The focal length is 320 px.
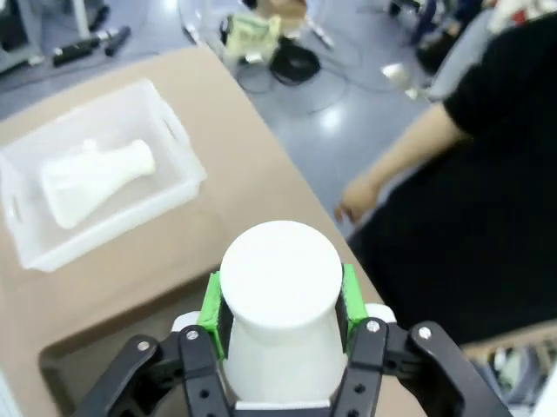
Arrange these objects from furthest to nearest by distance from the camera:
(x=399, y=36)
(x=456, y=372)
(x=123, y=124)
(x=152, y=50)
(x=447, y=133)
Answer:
(x=399, y=36)
(x=152, y=50)
(x=123, y=124)
(x=447, y=133)
(x=456, y=372)

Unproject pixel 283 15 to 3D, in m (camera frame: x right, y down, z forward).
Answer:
(0.022, -1.245, 1.693)

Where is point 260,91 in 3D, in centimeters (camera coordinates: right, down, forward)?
(-11.3, -73.3, 177.2)

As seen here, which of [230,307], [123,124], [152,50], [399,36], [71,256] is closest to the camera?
[230,307]

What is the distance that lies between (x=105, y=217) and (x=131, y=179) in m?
0.072

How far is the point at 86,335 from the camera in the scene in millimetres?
346

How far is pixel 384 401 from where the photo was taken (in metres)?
0.428

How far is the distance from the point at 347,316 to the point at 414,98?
246.1 cm

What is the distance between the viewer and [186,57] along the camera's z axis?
599 mm

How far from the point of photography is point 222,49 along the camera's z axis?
66.86 inches

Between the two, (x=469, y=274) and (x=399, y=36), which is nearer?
(x=469, y=274)

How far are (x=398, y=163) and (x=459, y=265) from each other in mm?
216

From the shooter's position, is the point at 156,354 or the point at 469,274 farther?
the point at 469,274

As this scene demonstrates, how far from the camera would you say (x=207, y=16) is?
1.620 metres

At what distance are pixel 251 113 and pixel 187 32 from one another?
175.4 centimetres

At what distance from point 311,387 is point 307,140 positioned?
165.8cm

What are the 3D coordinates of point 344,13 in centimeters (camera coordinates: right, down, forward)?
(58.4, -183.6, 242.6)

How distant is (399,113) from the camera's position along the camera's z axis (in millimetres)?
2027

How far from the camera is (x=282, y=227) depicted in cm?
14.5

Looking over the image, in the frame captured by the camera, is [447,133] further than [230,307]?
Yes

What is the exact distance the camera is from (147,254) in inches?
17.01

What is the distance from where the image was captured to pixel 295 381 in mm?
135

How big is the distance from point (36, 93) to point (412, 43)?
2.972 metres
